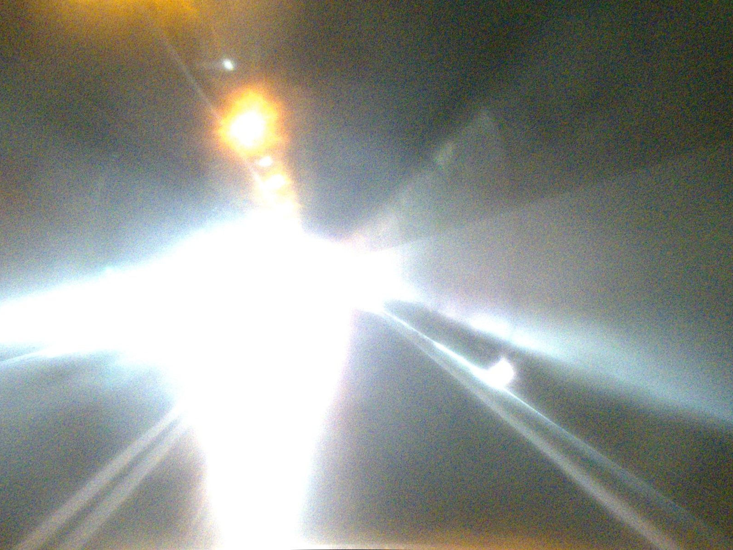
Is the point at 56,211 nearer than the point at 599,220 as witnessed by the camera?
No

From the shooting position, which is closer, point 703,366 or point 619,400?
point 703,366

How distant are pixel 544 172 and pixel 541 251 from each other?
134 centimetres

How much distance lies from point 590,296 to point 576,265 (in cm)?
80

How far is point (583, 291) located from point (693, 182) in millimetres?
3430

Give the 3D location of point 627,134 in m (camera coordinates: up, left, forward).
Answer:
(1.65, -3.21, 9.16)

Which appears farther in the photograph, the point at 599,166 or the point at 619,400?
the point at 599,166

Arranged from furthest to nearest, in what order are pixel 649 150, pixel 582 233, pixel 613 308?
pixel 582 233
pixel 613 308
pixel 649 150

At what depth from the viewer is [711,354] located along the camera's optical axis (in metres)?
7.16

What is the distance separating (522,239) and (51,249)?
11.2 metres

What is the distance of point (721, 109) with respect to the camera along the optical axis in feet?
22.7

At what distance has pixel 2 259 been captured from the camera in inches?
590

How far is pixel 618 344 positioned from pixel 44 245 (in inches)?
537

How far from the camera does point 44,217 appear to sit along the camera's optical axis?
17.2 meters

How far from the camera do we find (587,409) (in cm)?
763

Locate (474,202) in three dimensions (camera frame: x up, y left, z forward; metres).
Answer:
(1.70, -2.67, 18.30)

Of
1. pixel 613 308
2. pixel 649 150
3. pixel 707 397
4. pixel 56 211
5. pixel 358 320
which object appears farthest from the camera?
pixel 358 320

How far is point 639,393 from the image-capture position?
8.43 metres

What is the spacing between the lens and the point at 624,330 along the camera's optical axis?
365 inches

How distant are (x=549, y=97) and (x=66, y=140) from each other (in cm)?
1155

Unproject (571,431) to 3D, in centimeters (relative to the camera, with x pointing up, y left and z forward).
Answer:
(-144, -198, 718)

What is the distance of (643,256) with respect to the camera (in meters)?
9.09

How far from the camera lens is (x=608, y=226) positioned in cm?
1025
